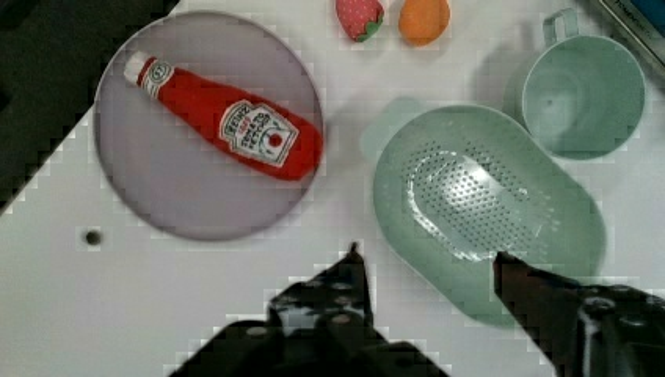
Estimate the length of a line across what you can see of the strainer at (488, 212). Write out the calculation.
True span ≈ 17.9 cm
Edge pixels: (425, 276), (548, 153)
Apparent span = √((548 - 425)² + (276 - 153)²) = 174 px
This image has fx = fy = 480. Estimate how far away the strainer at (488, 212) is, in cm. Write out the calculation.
Depth = focal length × true span / apparent span = 480 × 17.9 / 174 = 49.4 cm
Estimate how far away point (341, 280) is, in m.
0.134
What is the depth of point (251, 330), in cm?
10.3
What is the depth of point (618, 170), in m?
0.575
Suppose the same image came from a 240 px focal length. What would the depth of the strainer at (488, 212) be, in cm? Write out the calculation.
Depth = focal length × true span / apparent span = 240 × 17.9 / 174 = 24.7 cm
